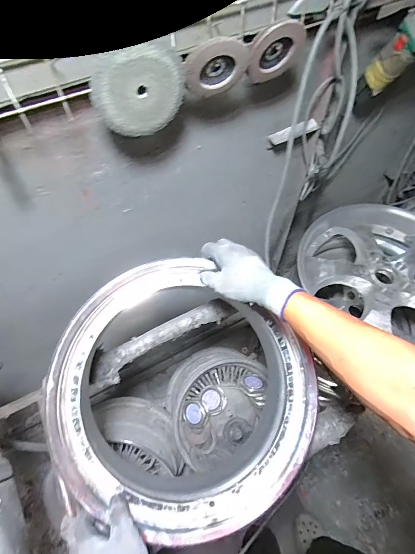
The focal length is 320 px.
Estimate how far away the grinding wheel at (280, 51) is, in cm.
49.5
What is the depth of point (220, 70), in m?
0.457
